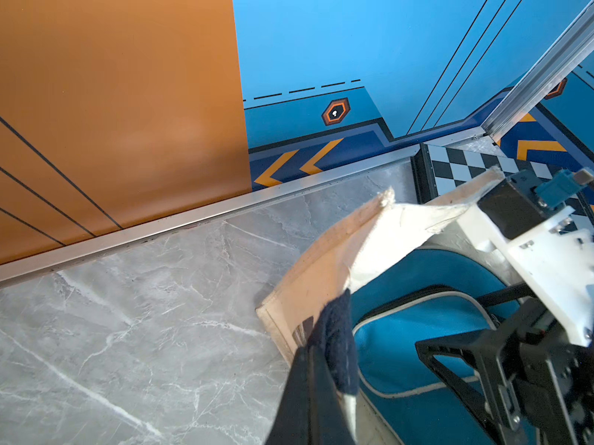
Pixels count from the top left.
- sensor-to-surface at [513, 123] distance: 54.4 centimetres
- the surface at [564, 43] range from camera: 42.2 centimetres
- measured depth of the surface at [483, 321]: 23.1 centimetres
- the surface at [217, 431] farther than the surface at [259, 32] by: 4.8 centimetres
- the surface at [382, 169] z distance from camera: 47.2 centimetres
